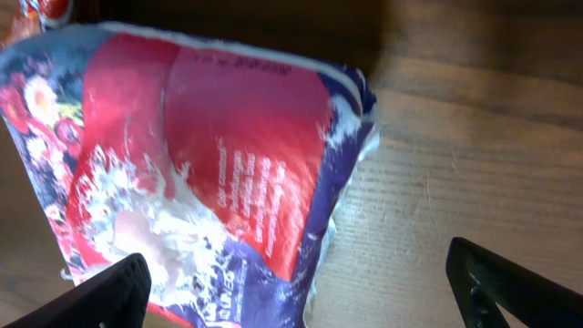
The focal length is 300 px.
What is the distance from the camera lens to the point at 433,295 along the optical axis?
16.8 cm

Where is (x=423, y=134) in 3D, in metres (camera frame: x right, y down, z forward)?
(0.056, -0.012, 0.124)

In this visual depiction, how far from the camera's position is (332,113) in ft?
0.246

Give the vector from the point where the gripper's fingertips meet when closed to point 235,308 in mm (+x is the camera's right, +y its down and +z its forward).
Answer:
(-21, 23, 23)

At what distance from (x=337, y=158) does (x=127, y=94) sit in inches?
2.47

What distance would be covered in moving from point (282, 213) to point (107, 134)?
2.29 inches

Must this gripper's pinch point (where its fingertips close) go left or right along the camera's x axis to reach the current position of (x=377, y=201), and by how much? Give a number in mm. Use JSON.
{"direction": "right", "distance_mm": 44}

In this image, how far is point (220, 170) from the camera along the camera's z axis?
0.275 ft

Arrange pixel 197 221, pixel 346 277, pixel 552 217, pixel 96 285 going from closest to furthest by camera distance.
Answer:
pixel 96 285
pixel 197 221
pixel 552 217
pixel 346 277

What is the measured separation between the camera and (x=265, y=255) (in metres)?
0.099

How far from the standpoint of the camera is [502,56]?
0.103 meters

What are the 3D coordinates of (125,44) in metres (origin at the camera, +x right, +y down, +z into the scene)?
(-0.052, -0.037, 0.093)

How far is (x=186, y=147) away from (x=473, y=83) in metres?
0.104

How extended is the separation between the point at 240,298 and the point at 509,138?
123 mm

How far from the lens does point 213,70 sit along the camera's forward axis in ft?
0.280

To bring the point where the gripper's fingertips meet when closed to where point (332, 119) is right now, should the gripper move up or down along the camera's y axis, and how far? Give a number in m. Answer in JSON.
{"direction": "up", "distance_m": 0.046}

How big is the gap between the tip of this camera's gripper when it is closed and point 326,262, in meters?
0.088

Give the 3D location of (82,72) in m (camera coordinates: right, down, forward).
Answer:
(-0.062, -0.027, 0.088)

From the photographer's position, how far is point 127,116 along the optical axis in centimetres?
8.6

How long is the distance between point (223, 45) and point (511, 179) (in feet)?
0.418

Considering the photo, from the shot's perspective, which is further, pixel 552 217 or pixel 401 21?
pixel 552 217

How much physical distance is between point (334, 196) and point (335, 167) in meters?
0.012

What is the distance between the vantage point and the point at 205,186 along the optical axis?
0.087 meters

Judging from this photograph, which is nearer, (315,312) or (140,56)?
(140,56)

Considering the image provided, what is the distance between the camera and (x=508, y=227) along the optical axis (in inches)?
5.32

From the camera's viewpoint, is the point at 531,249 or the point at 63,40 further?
the point at 531,249

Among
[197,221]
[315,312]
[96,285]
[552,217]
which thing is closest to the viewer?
[96,285]
